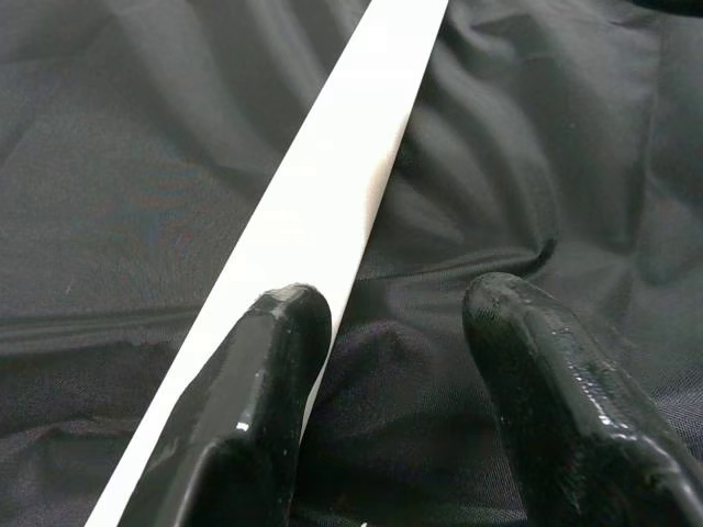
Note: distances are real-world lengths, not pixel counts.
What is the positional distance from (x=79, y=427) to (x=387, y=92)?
0.460 ft

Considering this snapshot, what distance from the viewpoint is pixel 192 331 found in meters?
0.12

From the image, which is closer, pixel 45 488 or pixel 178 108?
pixel 45 488

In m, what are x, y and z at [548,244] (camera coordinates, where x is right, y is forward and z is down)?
(0.056, 0.129, -0.005)

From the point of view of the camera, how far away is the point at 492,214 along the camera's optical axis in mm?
136

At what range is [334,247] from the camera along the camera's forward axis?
13.3 cm

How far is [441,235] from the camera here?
136 mm

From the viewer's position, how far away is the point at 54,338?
0.391 ft

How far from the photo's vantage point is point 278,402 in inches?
2.55

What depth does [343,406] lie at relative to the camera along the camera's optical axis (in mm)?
108

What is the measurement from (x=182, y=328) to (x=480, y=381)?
77 millimetres

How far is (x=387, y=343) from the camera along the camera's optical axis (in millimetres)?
113

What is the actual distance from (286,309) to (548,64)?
0.14 metres

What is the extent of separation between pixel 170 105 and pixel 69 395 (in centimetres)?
10.9

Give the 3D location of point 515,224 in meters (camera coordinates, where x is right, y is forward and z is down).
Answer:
(0.048, 0.134, -0.012)

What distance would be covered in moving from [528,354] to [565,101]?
116 mm

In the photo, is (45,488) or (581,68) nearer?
(45,488)

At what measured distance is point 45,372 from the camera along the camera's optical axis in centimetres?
11.5

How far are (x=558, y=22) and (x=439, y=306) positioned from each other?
0.13 m

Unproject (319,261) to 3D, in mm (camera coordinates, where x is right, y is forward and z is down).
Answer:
(-10, 130, 0)
